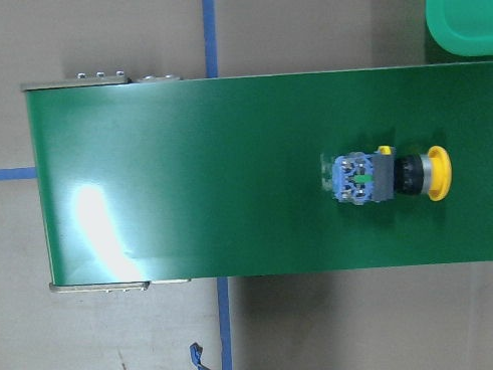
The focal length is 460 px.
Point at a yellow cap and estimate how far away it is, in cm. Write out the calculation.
Location: (442, 166)
Endpoints: (439, 146), (439, 200)
Apparent size = 200 − 146 = 54 px
True size ≈ 3.8 cm
Depth = focal length × true size ÷ apparent size = 460 × 3.8 ÷ 54 = 32.4 cm
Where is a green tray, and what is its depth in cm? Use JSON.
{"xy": [468, 27], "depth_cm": 39.7}
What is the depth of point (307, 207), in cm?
35.6
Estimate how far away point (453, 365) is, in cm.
45.8
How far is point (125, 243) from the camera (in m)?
0.363
